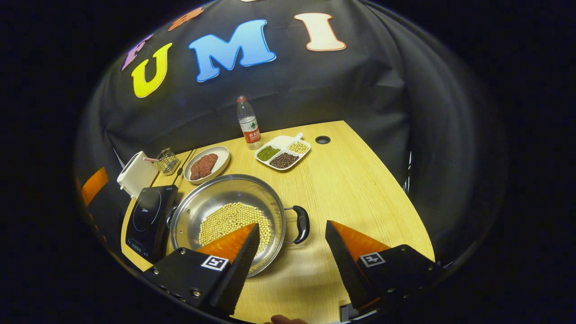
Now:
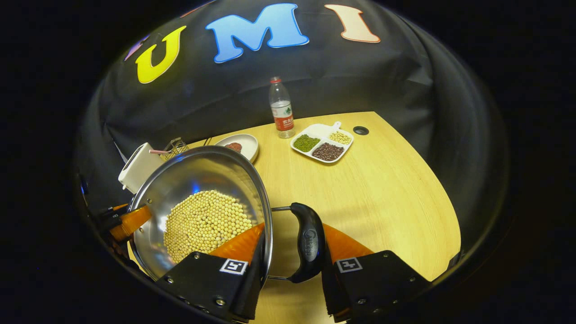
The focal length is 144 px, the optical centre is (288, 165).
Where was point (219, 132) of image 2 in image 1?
[202, 144]
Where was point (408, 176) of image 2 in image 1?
[361, 181]
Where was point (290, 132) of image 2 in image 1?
[259, 144]
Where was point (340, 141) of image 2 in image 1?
[298, 150]
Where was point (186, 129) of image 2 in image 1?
[175, 141]
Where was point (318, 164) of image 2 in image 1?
[274, 172]
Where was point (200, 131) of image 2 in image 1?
[186, 143]
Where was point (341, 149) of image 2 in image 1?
[296, 158]
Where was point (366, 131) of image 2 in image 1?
[328, 140]
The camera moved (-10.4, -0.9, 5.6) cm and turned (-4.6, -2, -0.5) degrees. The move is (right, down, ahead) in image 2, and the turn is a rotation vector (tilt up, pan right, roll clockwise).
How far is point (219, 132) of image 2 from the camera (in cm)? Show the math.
Match in image 1: (202, 144)
Lens distortion: too large to triangulate
Estimated depth ~ 59.4 cm
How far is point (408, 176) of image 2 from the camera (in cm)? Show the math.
Match in image 1: (361, 181)
Lens distortion: too large to triangulate
Estimated depth ~ 26.5 cm
